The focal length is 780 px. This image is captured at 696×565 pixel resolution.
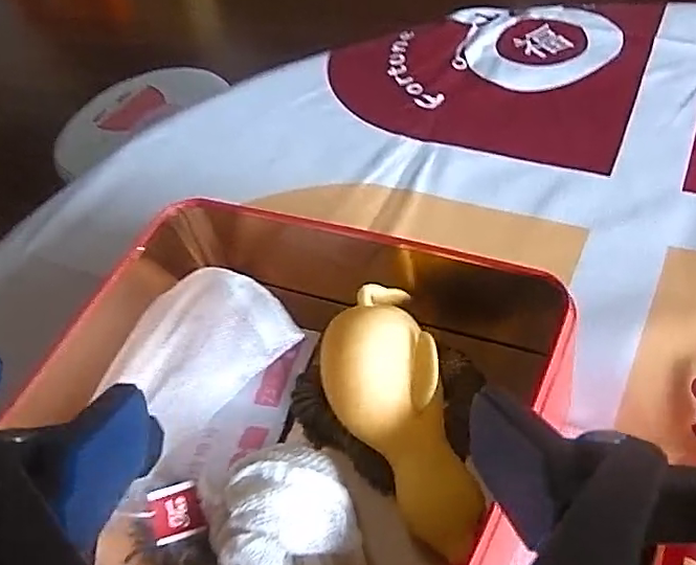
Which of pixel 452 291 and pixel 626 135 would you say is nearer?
pixel 452 291

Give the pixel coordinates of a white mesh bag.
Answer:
(216, 333)

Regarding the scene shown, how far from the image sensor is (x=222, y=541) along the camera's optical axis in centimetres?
25.3

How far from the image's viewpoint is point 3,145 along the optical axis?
1480 mm

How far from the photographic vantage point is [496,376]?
1.035 ft

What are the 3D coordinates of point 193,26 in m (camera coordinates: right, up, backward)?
(-0.337, 0.556, -1.619)

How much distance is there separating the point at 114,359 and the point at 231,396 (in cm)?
6.0

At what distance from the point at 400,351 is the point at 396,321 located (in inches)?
0.51

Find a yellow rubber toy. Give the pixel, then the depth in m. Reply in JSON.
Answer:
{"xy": [399, 396], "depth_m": 0.273}

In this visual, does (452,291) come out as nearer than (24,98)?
Yes

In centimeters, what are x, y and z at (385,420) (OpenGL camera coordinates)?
(1.3, -4.9, -27.4)

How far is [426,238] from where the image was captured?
1.260 ft

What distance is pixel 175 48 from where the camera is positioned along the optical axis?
1570 millimetres

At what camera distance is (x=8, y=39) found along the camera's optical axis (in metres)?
1.806

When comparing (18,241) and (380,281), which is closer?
(380,281)

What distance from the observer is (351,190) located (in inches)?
16.44

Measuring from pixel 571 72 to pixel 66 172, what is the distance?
2.526 ft

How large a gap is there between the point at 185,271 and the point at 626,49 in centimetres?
30.5

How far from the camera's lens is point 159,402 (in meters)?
0.290
